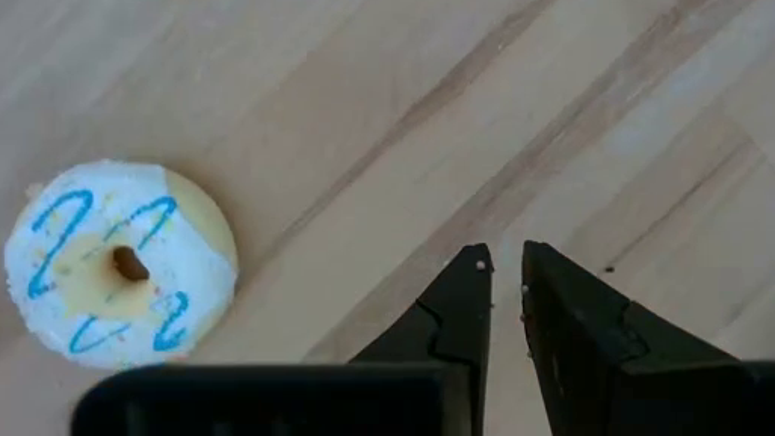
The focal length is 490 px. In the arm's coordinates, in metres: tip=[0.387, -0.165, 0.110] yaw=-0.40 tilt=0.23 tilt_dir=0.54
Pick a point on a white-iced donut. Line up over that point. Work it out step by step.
White-iced donut: pixel (117, 322)
Where the gripper would land: (443, 168)
Gap right in the picture ~ -0.134 m
Gap up in the picture ~ -0.053 m
Picture right, in the arm's axes = (cos(yaw), sin(yaw)) = (cos(-0.40), sin(-0.40)) = (0.921, -0.389)
Picture up, in the arm's axes = (-sin(yaw), cos(yaw)) = (0.389, 0.921)
Move = gap right * picture right + gap up * picture up = -0.134 * (0.921, -0.389) + (-0.053) * (0.389, 0.921) = (-0.144, 0.003) m
Target = tip + move = (0.387, -0.165) + (-0.144, 0.003) = (0.243, -0.162) m
Distance to move = sqrt((-0.144)**2 + 0.003**2) = 0.144 m
Lined up to begin with (within 0.02 m)? 0.144 >= 0.02, so no
